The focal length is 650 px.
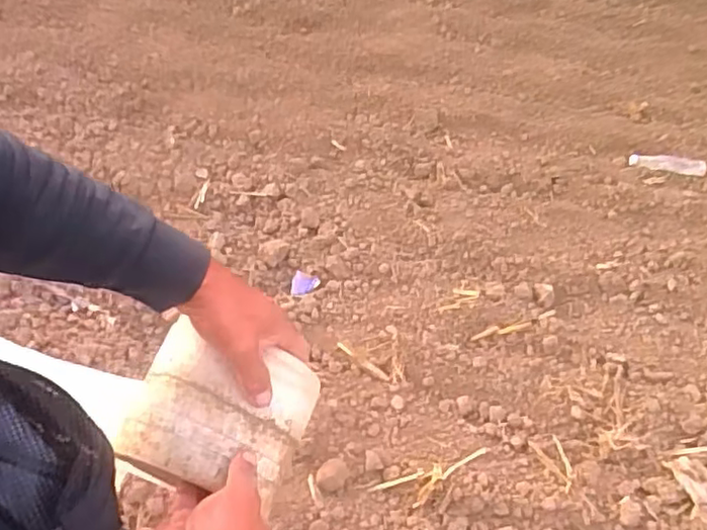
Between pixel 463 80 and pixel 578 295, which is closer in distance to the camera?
pixel 578 295

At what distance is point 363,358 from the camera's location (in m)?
1.739

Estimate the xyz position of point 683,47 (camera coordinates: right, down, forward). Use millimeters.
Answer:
(1237, -818, 2388)

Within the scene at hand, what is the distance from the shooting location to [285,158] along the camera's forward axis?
221.7 centimetres

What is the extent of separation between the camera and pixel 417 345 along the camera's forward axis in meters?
1.738

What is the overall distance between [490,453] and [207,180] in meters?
1.253

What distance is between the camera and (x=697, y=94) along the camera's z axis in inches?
87.90

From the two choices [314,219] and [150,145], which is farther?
[150,145]

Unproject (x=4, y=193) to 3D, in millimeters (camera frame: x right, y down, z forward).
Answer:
(-241, -49, 464)

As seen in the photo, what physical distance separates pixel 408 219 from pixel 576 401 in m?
0.726

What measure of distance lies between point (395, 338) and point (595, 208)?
76.4 cm

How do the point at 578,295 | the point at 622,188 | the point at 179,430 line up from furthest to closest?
the point at 622,188 > the point at 578,295 > the point at 179,430

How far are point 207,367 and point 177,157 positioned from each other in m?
1.799

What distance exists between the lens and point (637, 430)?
59.76 inches

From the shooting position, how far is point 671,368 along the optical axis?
1.659 meters

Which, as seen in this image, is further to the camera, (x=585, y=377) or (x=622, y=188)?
(x=622, y=188)

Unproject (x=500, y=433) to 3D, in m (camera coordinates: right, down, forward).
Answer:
(0.359, 0.412, 1.577)

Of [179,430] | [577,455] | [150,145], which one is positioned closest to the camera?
[179,430]

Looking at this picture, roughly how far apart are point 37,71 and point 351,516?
84.23 inches

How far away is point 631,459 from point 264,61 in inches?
77.18

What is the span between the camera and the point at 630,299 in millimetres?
1798

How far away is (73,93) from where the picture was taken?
2519mm

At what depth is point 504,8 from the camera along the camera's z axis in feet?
8.494
